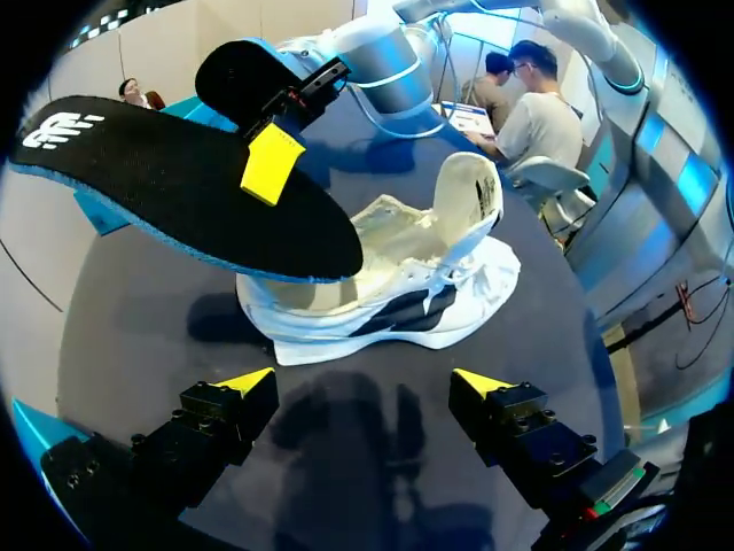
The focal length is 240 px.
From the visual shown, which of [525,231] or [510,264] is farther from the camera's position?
[525,231]

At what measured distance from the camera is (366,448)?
180 mm

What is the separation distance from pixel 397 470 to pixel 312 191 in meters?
0.24

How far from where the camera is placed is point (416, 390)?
21.2 cm

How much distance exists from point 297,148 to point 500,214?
11.4cm

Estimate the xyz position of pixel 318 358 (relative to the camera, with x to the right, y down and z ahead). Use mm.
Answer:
(-43, 71, 212)

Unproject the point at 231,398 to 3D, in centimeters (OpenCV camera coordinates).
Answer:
(-4.3, 3.8, 6.2)

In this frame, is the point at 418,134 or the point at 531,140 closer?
the point at 418,134

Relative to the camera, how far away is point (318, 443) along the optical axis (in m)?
0.18

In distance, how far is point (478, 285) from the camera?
206 millimetres

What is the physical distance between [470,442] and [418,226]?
212 mm

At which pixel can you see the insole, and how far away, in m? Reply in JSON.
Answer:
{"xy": [172, 183], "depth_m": 0.063}

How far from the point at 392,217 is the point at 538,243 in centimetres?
31.9

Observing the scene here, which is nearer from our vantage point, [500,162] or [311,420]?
[311,420]

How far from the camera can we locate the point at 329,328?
172mm

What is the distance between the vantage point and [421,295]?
0.585ft

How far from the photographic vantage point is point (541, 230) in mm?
361

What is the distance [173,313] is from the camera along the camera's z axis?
0.23 m
